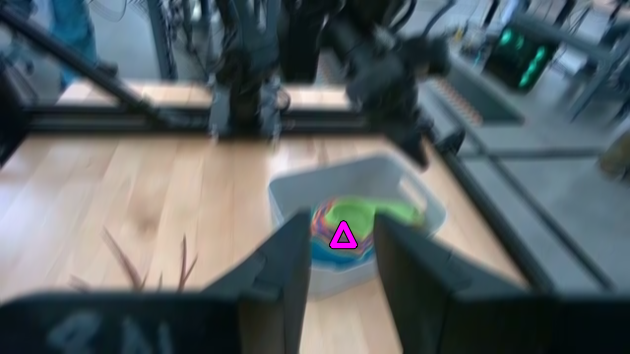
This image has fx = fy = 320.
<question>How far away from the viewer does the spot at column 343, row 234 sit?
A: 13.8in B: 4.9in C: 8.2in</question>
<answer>A</answer>
